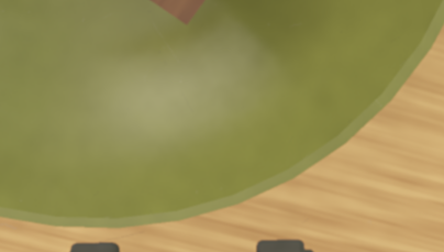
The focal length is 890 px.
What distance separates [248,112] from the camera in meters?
0.235

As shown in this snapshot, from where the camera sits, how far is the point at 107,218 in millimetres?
228

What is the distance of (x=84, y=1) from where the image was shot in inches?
9.80

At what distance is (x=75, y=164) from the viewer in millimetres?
238

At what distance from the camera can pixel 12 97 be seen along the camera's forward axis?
0.243m
